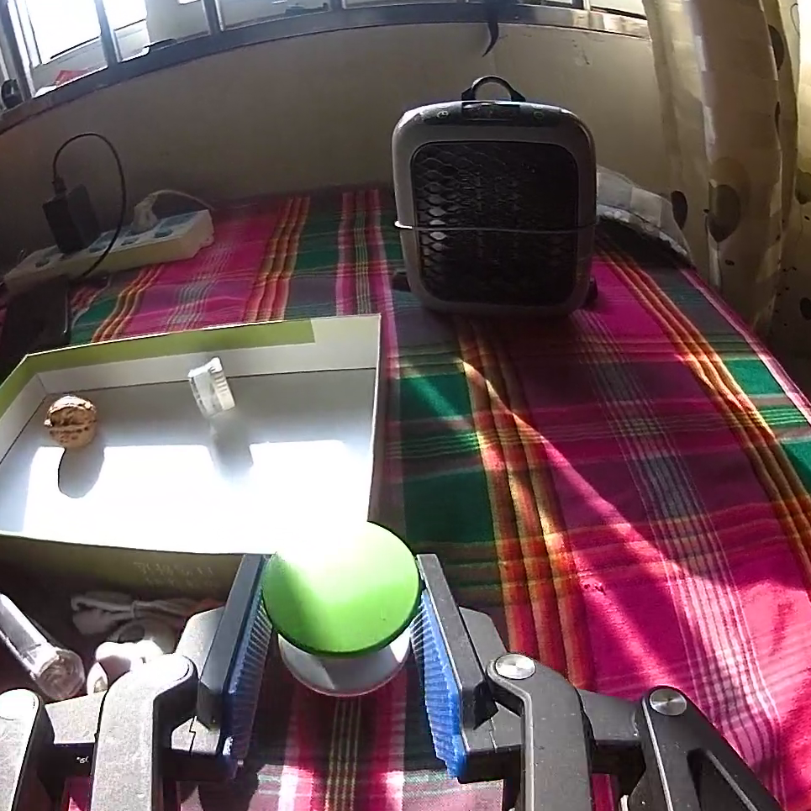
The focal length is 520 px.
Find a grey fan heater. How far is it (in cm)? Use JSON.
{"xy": [494, 181], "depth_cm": 24.8}
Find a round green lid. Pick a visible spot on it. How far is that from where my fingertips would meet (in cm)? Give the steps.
Where the fingertips would meet: pixel (338, 581), depth ≈ 12.9 cm
Round green lid: pixel (344, 590), depth ≈ 10.3 cm
Forward = object depth − fingertip depth = 10.3 − 12.9 = -2.6 cm
Right of the fingertips ≈ 0.1 cm
Down from the fingertips ≈ -0.6 cm
Total distance = √(forward² + right² + down²) = √((-2.6)² + 0.1² + (-0.6)²) = 2.7 cm
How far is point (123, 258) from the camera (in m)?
0.47
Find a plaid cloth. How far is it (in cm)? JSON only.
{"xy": [620, 480], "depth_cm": 20.6}
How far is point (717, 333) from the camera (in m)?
0.27
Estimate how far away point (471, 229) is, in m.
0.27
